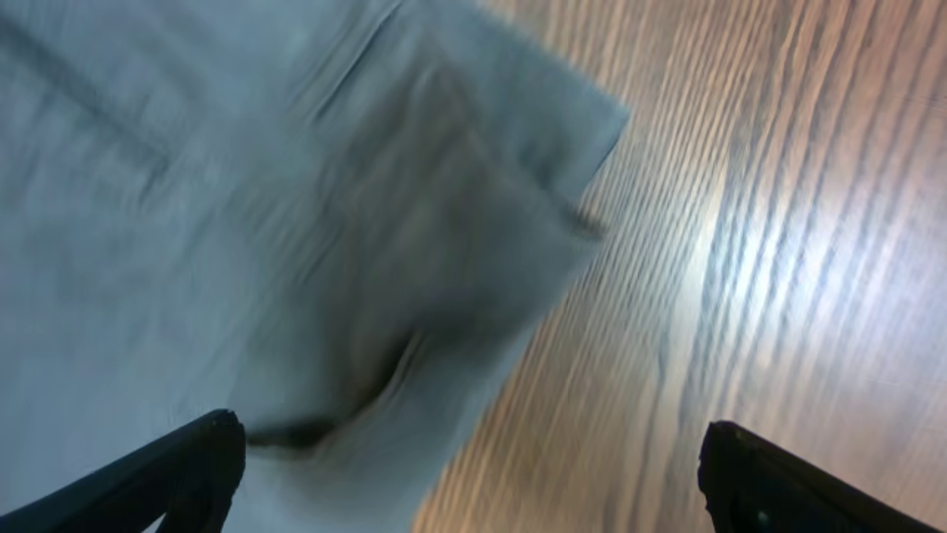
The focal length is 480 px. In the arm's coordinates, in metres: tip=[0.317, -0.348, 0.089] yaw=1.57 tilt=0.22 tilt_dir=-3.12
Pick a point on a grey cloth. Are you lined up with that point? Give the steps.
Grey cloth: at (298, 168)
Where the gripper would land: (474, 299)
Gap right in the picture ≈ -0.064 m
Gap up in the picture ≈ 0.049 m
Picture right, in the arm's axes = (cos(yaw), sin(yaw)) = (cos(1.57), sin(1.57)) = (0.001, 1.000)
Picture up, in the arm's axes = (-sin(yaw), cos(yaw)) = (-1.000, 0.001)
Move = gap right * picture right + gap up * picture up = -0.064 * (0.001, 1.000) + 0.049 * (-1.000, 0.001) = (-0.049, -0.064) m
Target = tip + move = (0.317, -0.348) + (-0.049, -0.064) = (0.268, -0.412) m
Length of the move = sqrt((-0.049)^2 + (-0.064)^2) = 0.081 m
Lined up (within 0.02 m)? 0.081 >= 0.02, so no
